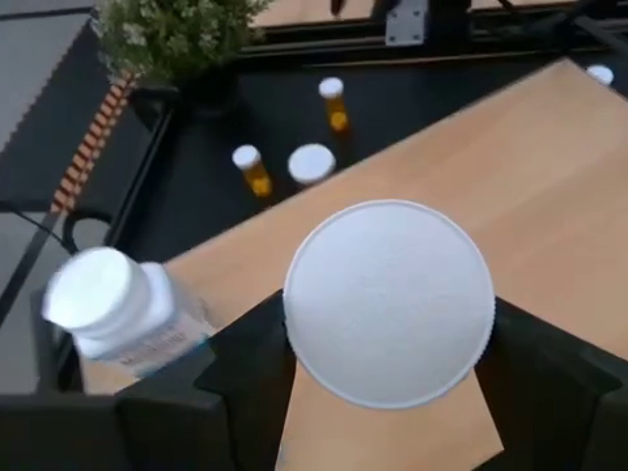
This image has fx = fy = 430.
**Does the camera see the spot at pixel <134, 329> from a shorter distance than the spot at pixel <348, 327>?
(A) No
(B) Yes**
A

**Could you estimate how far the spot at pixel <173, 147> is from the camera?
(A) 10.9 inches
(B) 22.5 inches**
B

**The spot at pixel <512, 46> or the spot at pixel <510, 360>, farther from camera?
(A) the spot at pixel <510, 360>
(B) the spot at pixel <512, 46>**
B

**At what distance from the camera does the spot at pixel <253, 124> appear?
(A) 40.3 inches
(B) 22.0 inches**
B

